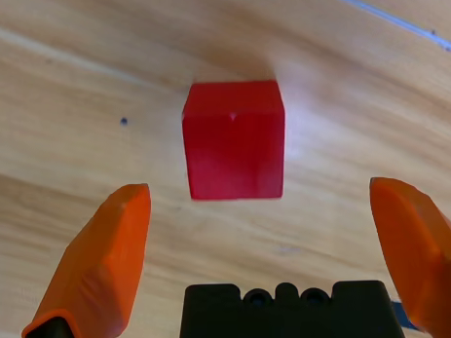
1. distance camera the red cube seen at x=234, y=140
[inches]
5.9
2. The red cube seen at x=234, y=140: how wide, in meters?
0.039
